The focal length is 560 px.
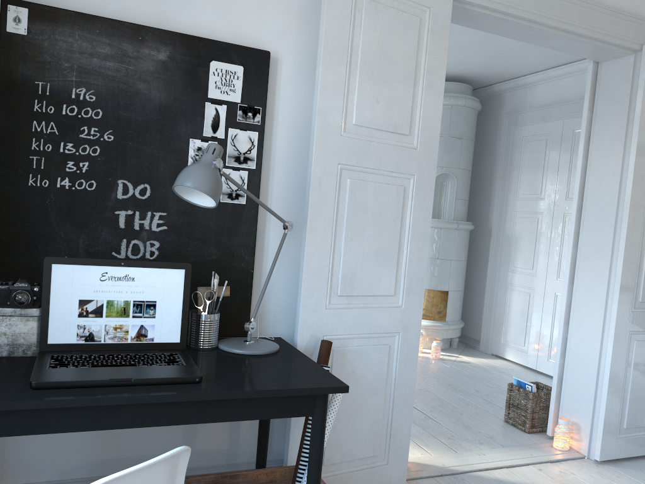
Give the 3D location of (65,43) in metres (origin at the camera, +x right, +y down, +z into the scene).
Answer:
(-0.90, -0.73, 1.96)

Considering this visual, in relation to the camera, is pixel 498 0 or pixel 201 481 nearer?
pixel 201 481

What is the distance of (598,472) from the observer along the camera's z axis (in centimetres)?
306

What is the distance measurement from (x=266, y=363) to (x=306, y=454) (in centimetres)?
47

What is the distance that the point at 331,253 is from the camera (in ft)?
7.62

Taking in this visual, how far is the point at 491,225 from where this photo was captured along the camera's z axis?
5946mm

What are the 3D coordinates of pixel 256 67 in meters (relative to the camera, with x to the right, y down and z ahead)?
(-0.26, -0.74, 2.23)

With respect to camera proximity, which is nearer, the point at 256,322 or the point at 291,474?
the point at 291,474

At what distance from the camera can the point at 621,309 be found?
10.3 feet

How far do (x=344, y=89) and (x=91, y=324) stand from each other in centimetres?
131

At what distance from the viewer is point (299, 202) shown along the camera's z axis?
241 cm

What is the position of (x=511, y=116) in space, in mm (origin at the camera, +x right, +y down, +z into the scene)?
(1921, -1373, 5669)

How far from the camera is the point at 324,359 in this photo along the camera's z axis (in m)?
2.25

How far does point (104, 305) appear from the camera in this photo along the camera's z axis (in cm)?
178

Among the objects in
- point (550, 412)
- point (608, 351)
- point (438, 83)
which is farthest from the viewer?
point (550, 412)

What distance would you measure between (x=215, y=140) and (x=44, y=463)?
139 centimetres

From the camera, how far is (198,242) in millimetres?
2198

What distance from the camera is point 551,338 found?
505 cm

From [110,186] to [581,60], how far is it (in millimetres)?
4340

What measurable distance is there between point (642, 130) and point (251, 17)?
2.21 metres

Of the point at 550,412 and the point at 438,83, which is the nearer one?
the point at 438,83

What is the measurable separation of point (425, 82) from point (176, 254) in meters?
1.32

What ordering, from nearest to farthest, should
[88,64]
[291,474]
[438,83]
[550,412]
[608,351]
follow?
[88,64] → [291,474] → [438,83] → [608,351] → [550,412]
